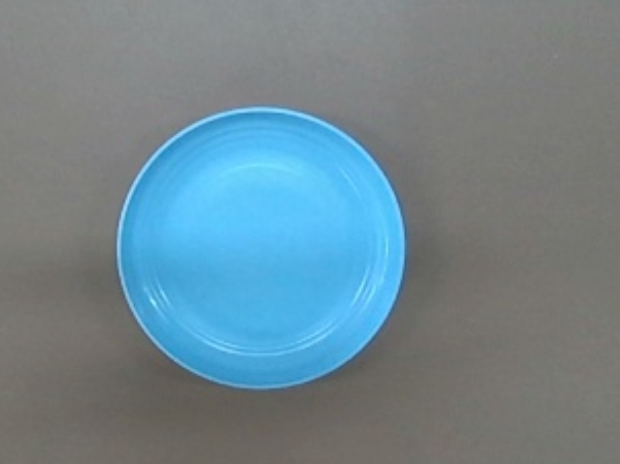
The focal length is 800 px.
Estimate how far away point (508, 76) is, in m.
0.542
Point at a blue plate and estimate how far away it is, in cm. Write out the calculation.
Pixel: (259, 251)
Edges: (118, 248), (403, 248)
Apparent size = 403 - 118 = 285 px
Actual size ≈ 19.5 cm
Distance from the camera = focal length × actual size / apparent size = 800 × 19.5 / 285 = 54.7 cm
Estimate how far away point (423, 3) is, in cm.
53.4
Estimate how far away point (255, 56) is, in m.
0.542
